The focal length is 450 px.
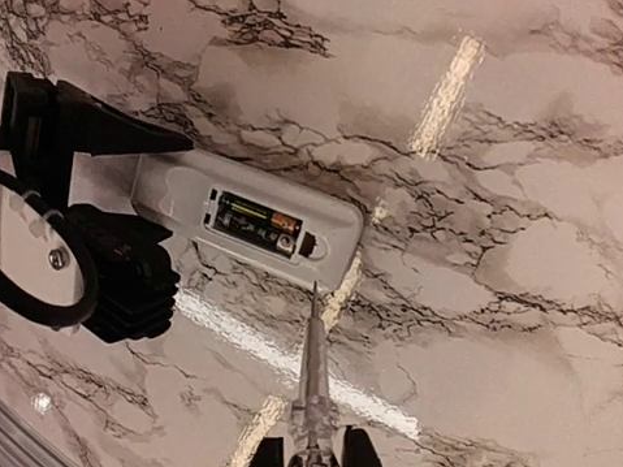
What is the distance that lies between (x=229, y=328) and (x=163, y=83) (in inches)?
6.21

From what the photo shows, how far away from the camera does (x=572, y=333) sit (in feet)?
0.747

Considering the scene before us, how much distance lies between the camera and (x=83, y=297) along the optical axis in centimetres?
12.3

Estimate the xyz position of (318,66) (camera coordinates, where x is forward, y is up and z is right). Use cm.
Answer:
(23.8, 9.2, 0.4)

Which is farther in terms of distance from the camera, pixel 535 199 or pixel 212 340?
pixel 212 340

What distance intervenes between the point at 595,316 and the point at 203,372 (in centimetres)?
24.6

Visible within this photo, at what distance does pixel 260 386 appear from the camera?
0.273 metres

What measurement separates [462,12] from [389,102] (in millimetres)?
67

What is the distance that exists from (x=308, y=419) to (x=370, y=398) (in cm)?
17.9

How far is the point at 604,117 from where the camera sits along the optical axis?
0.208 meters

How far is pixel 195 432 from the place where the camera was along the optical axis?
11.39 inches

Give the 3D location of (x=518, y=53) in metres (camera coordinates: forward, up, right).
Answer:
(0.214, 0.097, 0.113)

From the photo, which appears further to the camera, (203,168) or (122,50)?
(122,50)

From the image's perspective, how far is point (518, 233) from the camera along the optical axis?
0.747 ft

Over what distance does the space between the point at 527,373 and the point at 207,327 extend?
0.199m

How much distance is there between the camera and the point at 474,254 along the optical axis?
23.4 centimetres

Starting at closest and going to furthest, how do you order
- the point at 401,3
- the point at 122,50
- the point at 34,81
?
the point at 34,81
the point at 401,3
the point at 122,50

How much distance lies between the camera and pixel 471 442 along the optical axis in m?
0.249

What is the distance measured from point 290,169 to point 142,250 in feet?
0.411

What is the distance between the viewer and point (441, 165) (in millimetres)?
232

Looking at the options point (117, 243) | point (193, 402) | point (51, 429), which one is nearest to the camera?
point (117, 243)

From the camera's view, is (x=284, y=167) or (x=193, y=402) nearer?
(x=284, y=167)

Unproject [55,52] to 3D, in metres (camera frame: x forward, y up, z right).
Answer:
(0.273, 0.132, -0.187)
